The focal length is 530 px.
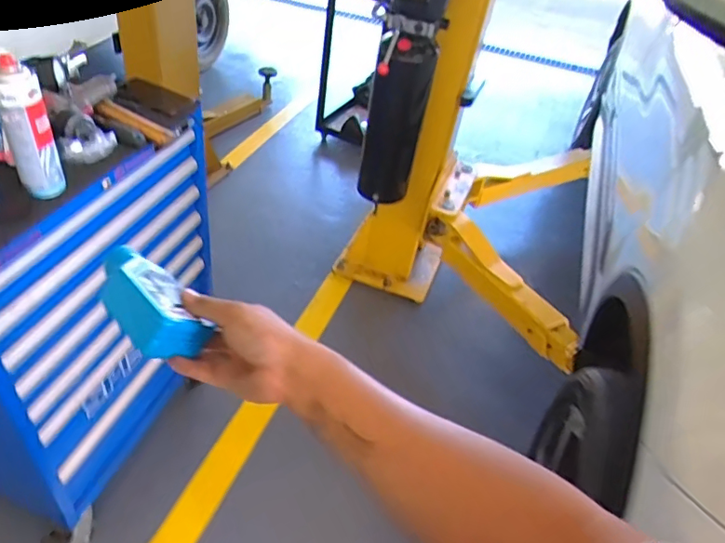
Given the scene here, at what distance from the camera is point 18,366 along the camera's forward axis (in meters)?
0.836

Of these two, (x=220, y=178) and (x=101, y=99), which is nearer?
(x=101, y=99)

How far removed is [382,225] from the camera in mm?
2091

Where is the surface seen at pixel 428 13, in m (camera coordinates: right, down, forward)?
(0.165, -0.655, 1.365)

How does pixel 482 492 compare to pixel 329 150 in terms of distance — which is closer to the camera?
pixel 482 492

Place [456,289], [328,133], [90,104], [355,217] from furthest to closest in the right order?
[328,133] > [355,217] > [456,289] > [90,104]

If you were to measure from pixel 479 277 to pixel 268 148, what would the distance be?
1372 mm

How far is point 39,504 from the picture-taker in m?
1.234

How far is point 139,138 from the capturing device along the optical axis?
3.142 feet

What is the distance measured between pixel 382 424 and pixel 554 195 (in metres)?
1.855

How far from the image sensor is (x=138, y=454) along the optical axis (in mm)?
1396

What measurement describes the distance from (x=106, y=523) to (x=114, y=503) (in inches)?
1.89

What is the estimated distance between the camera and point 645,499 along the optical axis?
695mm

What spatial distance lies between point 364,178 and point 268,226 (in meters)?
0.706

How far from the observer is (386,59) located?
4.667 feet

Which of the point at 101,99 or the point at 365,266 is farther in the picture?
the point at 365,266

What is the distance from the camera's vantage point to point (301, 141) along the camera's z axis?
9.189ft

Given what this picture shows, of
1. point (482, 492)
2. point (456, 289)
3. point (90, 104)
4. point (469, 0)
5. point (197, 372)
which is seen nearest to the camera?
point (482, 492)

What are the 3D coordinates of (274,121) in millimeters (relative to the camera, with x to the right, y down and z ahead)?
(-481, -814, 2845)

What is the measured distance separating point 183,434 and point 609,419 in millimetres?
1073

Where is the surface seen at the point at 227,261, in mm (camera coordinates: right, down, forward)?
(-544, -40, 2097)

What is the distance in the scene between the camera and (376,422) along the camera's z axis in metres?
0.413

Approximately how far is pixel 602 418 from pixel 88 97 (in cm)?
114.4
